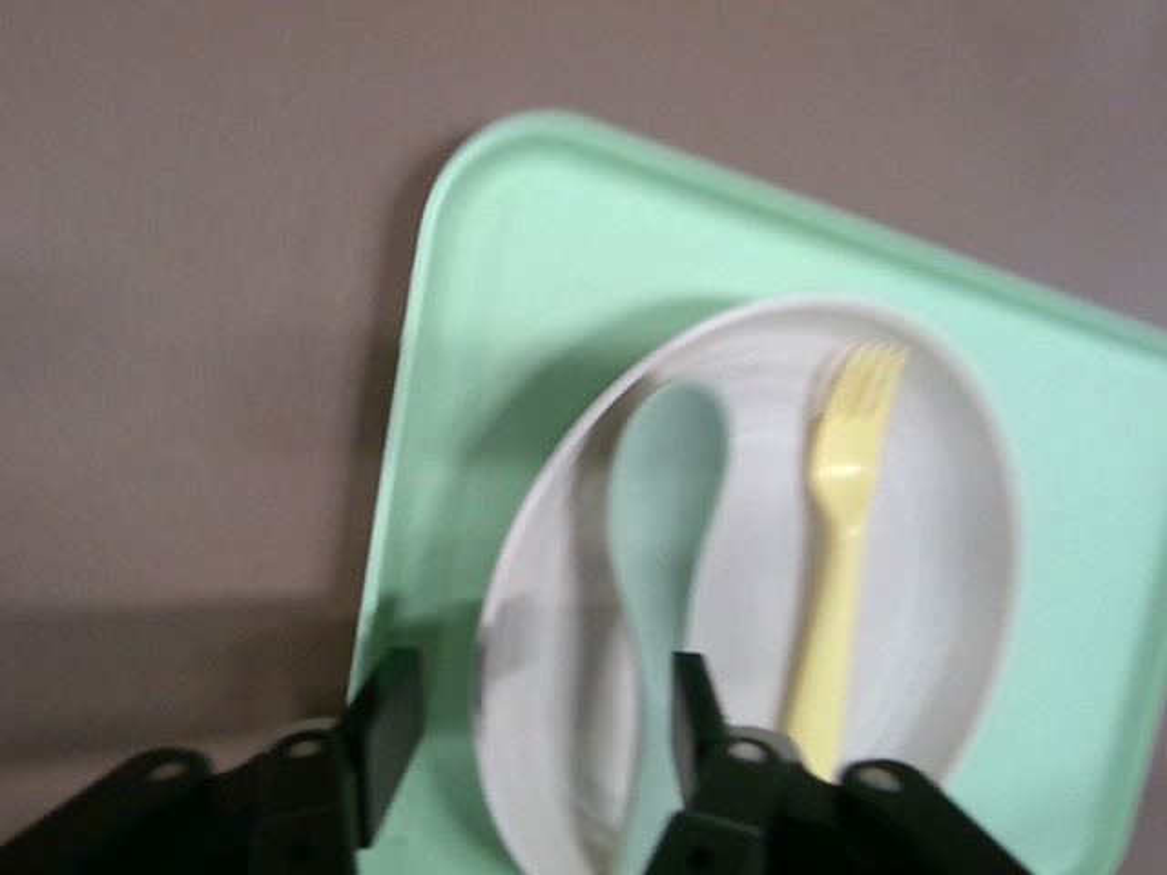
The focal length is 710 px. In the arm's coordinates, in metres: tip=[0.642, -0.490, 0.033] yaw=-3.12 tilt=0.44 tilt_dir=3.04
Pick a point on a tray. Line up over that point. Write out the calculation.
Tray: pixel (577, 241)
Spot straight below the gripper: (508, 667)
Gap right in the picture ≈ 0.026 m
Gap up in the picture ≈ 0.111 m
Picture right, in the arm's axes = (cos(yaw), sin(yaw)) = (cos(-3.12), sin(-3.12)) = (-1.000, -0.022)
Picture up, in the arm's axes = (-sin(yaw), cos(yaw)) = (0.022, -1.000)
Move = gap right × picture right + gap up × picture up = 0.026 × (-1.000, -0.022) + 0.111 × (0.022, -1.000) = (-0.024, -0.112) m
Target = tip + move = (0.642, -0.490) + (-0.024, -0.112) = (0.618, -0.602) m
Length of the move = √((-0.024)² + (-0.112)²) = 0.115 m
Lined up to begin with (within 0.02 m)? 0.115 ≥ 0.02, so no
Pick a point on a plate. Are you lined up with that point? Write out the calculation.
Plate: pixel (557, 664)
Spot straight below the gripper: (508, 667)
Gap right in the picture ≈ 0.016 m
Gap up in the picture ≈ -0.004 m
Picture right, in the arm's axes = (cos(yaw), sin(yaw)) = (cos(-3.12), sin(-3.12)) = (-1.000, -0.022)
Picture up, in the arm's axes = (-sin(yaw), cos(yaw)) = (0.022, -1.000)
Move = gap right × picture right + gap up × picture up = 0.016 × (-1.000, -0.022) + (-0.004) × (0.022, -1.000) = (-0.016, 0.004) m
Target = tip + move = (0.642, -0.490) + (-0.016, 0.004) = (0.626, -0.486) m
Length of the move = √((-0.016)² + 0.004²) = 0.016 m
Lined up (within 0.02 m)? 0.016 < 0.02, so yes
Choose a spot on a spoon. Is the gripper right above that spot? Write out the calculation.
Spoon: pixel (670, 447)
Spot straight below the gripper: (508, 667)
Gap right in the picture ≈ 0.040 m
Gap up in the picture ≈ 0.058 m
Picture right, in the arm's axes = (cos(yaw), sin(yaw)) = (cos(-3.12), sin(-3.12)) = (-1.000, -0.022)
Picture up, in the arm's axes = (-sin(yaw), cos(yaw)) = (0.022, -1.000)
Move = gap right × picture right + gap up × picture up = 0.040 × (-1.000, -0.022) + 0.058 × (0.022, -1.000) = (-0.039, -0.059) m
Target = tip + move = (0.642, -0.490) + (-0.039, -0.059) = (0.603, -0.549) m
Length of the move = √((-0.039)² + (-0.059)²) = 0.071 m
Lined up (within 0.02 m)? 0.071 ≥ 0.02, so no
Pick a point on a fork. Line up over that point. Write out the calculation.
Fork: pixel (848, 432)
Spot straight below the gripper: (508, 667)
Gap right in the picture ≈ 0.116 m
Gap up in the picture ≈ 0.055 m
Picture right, in the arm's axes = (cos(yaw), sin(yaw)) = (cos(-3.12), sin(-3.12)) = (-1.000, -0.022)
Picture up, in the arm's axes = (-sin(yaw), cos(yaw)) = (0.022, -1.000)
Move = gap right × picture right + gap up × picture up = 0.116 × (-1.000, -0.022) + 0.055 × (0.022, -1.000) = (-0.115, -0.058) m
Target = tip + move = (0.642, -0.490) + (-0.115, -0.058) = (0.527, -0.548) m
Length of the move = √((-0.115)² + (-0.058)²) = 0.129 m
Lined up to begin with (within 0.02 m)? 0.129 ≥ 0.02, so no
